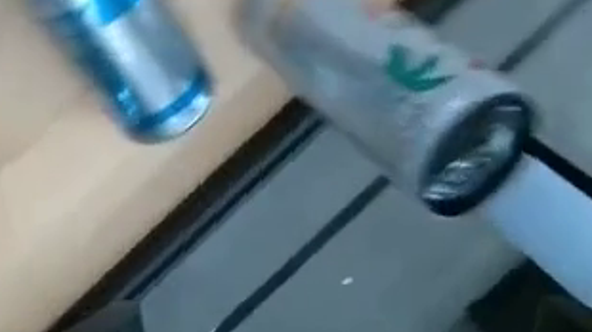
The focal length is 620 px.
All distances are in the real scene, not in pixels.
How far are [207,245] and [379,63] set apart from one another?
18.4 cm

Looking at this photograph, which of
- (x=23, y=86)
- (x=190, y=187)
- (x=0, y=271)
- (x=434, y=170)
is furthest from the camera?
(x=190, y=187)

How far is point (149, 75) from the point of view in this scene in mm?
254

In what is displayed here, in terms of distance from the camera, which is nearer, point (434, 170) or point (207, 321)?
point (434, 170)

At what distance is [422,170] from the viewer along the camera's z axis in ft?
0.750

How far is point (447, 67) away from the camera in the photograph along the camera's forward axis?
0.240 m

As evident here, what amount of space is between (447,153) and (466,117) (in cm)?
1.4

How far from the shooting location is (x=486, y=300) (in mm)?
2595

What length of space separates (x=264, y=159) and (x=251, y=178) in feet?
0.046

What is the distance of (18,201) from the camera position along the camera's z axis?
0.321 meters

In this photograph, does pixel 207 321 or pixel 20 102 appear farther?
pixel 207 321

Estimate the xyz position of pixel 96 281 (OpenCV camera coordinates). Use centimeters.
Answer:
(-12.4, 7.2, 37.7)

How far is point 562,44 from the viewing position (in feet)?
5.900

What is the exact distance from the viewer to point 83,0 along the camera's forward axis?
0.767 ft

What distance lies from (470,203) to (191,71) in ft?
0.419

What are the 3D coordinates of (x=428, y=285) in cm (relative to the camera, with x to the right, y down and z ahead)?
(49.7, 45.1, 232.8)

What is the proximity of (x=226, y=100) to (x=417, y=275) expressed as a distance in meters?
1.996

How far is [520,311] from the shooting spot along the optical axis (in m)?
2.510

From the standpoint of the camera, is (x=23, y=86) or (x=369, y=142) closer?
(x=369, y=142)

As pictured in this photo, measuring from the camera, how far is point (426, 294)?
7.735 ft

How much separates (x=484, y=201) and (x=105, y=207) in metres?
0.210

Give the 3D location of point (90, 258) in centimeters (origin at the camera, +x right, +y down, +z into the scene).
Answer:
(-12.4, 5.6, 36.6)

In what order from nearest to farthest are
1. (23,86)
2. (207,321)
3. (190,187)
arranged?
(23,86), (190,187), (207,321)
